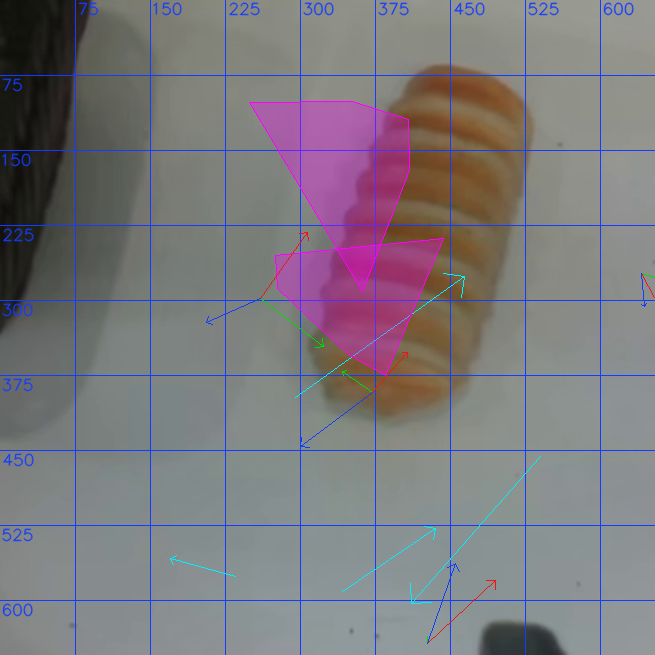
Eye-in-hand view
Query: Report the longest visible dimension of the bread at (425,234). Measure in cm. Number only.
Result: 14.4
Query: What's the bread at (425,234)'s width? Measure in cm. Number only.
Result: 6.2
